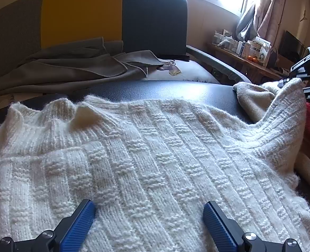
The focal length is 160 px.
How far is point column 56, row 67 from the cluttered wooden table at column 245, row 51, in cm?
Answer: 121.7 centimetres
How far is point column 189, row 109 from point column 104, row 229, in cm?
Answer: 15.5 centimetres
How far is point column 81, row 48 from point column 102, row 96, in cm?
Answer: 44.7 centimetres
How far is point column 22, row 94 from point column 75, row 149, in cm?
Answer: 46.4 centimetres
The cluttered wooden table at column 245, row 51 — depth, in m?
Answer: 1.015 metres
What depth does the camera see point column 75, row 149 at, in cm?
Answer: 12.9 centimetres
